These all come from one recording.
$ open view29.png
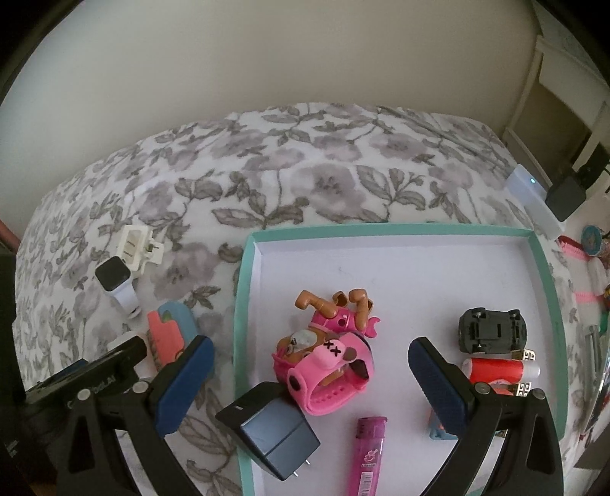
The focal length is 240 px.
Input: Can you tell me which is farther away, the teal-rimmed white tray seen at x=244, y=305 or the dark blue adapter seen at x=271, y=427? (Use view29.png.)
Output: the teal-rimmed white tray
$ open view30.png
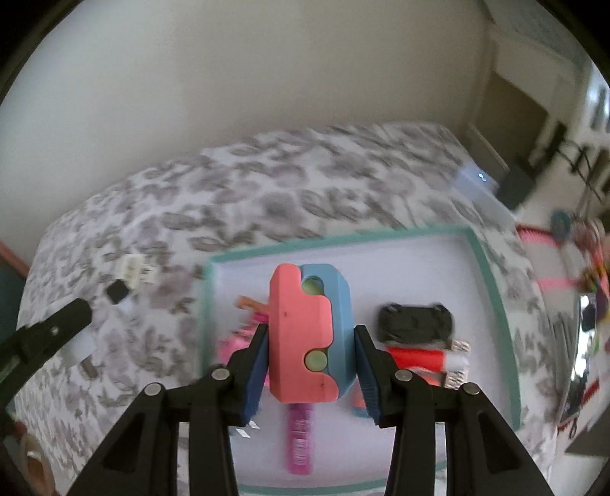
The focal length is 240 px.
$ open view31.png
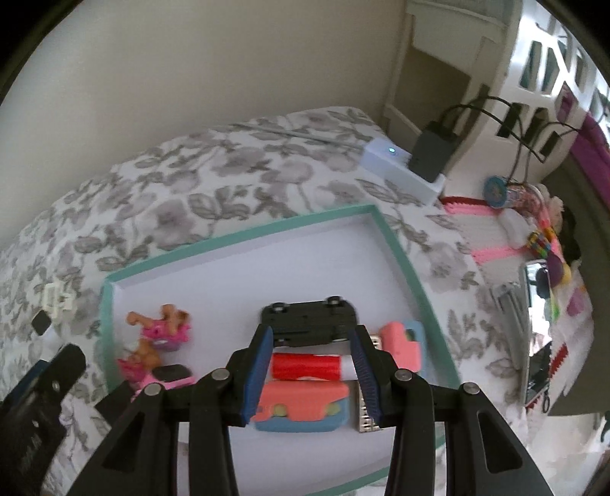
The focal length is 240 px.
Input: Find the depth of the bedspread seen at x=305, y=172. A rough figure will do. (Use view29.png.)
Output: roughly 9 in
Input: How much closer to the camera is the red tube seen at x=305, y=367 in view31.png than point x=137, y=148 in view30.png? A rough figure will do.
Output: 9 in
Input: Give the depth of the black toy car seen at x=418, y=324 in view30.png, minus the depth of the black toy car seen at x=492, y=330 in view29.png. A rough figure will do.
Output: 2 in
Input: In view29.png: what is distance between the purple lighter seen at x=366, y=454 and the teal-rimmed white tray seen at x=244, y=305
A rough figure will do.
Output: roughly 5 in
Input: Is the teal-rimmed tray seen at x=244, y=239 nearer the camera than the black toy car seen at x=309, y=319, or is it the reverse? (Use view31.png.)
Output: the black toy car
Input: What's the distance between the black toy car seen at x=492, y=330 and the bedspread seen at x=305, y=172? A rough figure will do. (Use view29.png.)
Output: roughly 9 in
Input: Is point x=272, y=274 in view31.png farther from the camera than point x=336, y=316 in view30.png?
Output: yes
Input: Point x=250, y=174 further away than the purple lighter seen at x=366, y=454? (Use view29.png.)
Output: yes
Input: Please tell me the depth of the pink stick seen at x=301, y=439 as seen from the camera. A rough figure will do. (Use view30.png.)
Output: roughly 6 in
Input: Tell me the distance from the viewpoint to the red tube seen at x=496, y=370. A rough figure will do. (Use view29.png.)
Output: roughly 5 in
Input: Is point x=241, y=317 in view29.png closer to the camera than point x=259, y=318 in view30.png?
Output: yes
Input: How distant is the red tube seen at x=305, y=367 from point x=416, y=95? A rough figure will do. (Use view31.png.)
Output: roughly 23 in
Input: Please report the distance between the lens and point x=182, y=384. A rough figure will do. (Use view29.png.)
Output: roughly 3 in
